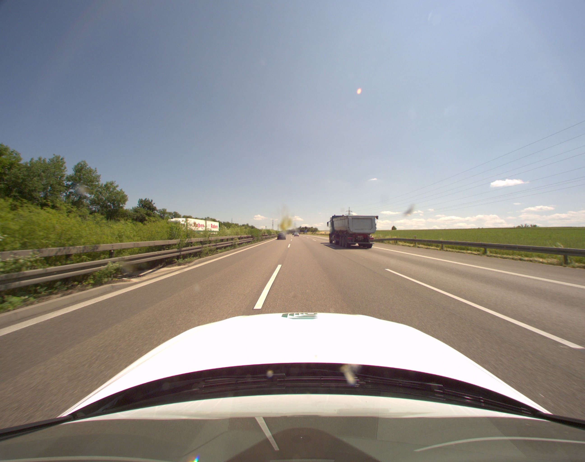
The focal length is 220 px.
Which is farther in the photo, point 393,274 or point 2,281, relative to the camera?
point 393,274

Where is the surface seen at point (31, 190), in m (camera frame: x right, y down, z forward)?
(-30.73, -4.53, 25.34)

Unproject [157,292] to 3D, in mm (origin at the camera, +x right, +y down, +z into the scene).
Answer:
(-3541, 1576, 5563)

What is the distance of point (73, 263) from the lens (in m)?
5.78

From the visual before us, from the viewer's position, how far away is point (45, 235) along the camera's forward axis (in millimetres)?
5060

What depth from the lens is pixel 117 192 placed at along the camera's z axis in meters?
39.4

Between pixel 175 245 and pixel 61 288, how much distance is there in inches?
198

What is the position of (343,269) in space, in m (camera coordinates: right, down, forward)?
(1.84, 1.54, 8.58)

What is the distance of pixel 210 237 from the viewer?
584 inches

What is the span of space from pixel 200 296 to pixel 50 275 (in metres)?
3.39

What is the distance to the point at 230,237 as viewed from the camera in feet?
63.6

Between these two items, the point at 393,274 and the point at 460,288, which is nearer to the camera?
the point at 460,288

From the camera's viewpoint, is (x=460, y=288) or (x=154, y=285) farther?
(x=154, y=285)

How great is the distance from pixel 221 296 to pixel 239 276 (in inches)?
88.2

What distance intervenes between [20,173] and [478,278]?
136 ft

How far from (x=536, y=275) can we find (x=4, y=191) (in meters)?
46.6

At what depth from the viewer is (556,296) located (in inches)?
194

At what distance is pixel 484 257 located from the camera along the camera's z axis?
39.2ft

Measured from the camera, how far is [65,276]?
17.4 feet

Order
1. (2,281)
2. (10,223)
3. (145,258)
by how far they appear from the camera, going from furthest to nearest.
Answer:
(145,258) > (10,223) > (2,281)

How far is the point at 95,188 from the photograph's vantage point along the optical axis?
1353 inches

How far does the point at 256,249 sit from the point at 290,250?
11.1 ft

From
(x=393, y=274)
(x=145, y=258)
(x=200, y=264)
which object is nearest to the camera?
(x=393, y=274)
